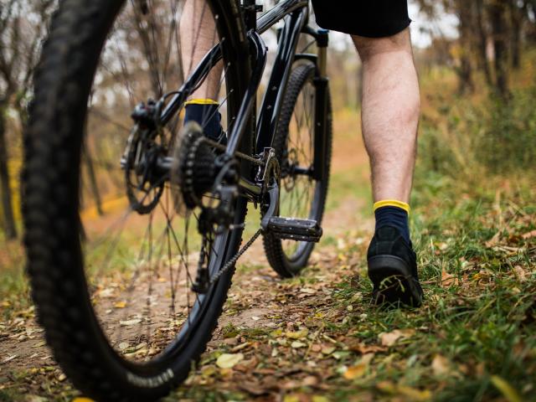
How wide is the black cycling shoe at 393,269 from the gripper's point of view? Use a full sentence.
The width across the black cycling shoe at 393,269 works out to 11.2 cm.
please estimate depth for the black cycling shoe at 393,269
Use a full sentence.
The black cycling shoe at 393,269 appears at a camera distance of 156.1 cm.
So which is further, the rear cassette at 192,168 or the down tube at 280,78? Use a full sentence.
Of the two, the rear cassette at 192,168 and the down tube at 280,78, the farther is the down tube.
